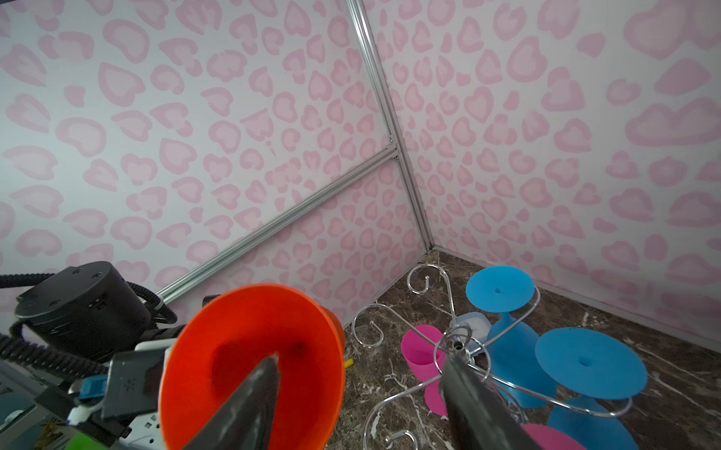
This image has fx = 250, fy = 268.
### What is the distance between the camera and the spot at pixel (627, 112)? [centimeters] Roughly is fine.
41 cm

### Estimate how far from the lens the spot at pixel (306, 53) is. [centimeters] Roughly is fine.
68 cm

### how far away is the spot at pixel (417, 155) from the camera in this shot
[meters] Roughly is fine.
0.84 m

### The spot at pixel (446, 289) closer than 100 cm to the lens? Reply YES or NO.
YES

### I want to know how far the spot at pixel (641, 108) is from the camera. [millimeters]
392 mm

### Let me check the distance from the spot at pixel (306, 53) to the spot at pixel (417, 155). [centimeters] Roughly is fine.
43 cm

